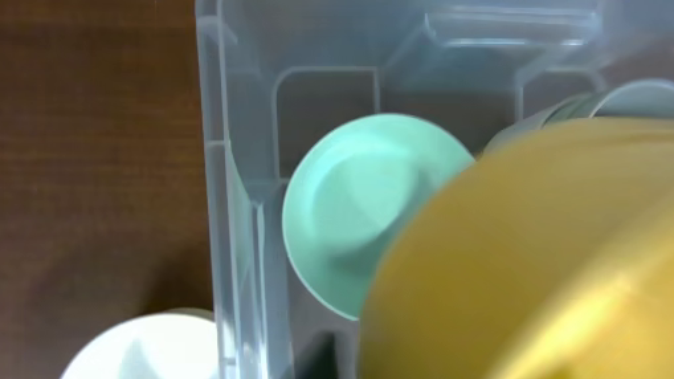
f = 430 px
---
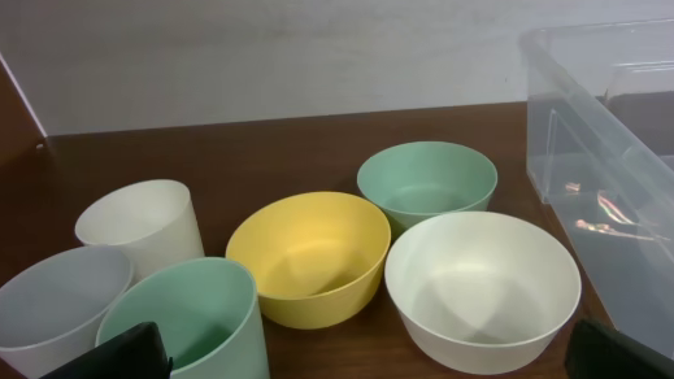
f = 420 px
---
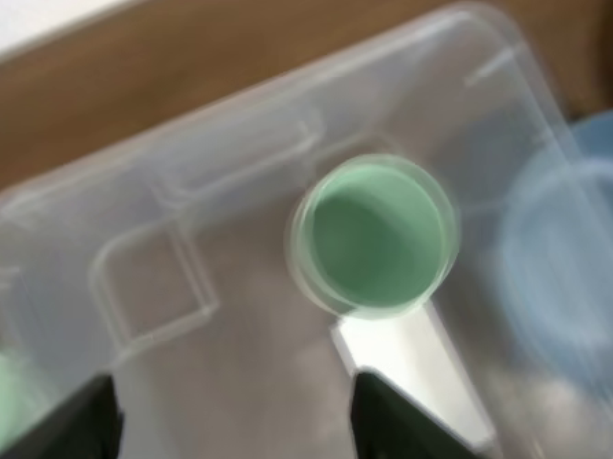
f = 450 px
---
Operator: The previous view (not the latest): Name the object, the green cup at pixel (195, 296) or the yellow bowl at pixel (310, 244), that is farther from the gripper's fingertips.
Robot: The yellow bowl
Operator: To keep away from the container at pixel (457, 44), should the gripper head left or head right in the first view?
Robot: Left
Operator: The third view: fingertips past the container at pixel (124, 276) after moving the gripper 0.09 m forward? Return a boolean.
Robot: False
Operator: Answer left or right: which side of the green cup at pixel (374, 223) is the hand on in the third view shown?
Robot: Left
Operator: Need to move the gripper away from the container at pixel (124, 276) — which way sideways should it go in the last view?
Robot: Right
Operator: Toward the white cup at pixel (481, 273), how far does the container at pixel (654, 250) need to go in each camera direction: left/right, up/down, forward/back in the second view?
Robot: 0.059 m to the left; 0.032 m down; 0.108 m forward
